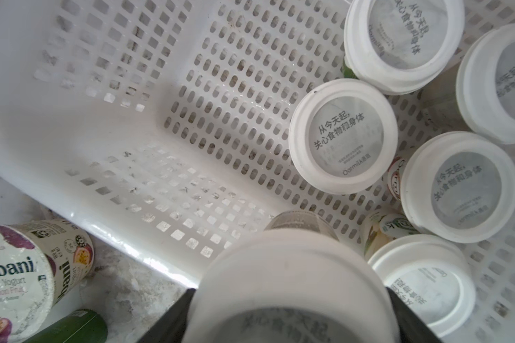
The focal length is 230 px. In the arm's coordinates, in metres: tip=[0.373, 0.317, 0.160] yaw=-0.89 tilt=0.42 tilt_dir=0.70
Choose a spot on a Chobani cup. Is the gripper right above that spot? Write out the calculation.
Chobani cup: pixel (27, 262)
Spot straight below the gripper: (292, 216)
Error right in the image ≈ -0.211 m
Error up in the image ≈ -0.024 m
Image right, in the arm's axes = (cos(yaw), sin(yaw)) = (cos(-0.89), sin(-0.89)) = (0.629, -0.777)
Image up, in the arm's axes = (-sin(yaw), cos(yaw)) = (0.777, 0.629)
Move = error right × image right + error up × image up = -0.211 × (0.629, -0.777) + (-0.024) × (0.777, 0.629) = (-0.151, 0.149) m
Goal = tip + move = (0.373, 0.317) + (-0.151, 0.149) = (0.222, 0.466) m
Length of the move = √((-0.151)² + 0.149²) = 0.212 m
Lined up (within 0.02 m)? 0.212 ≥ 0.02, so no
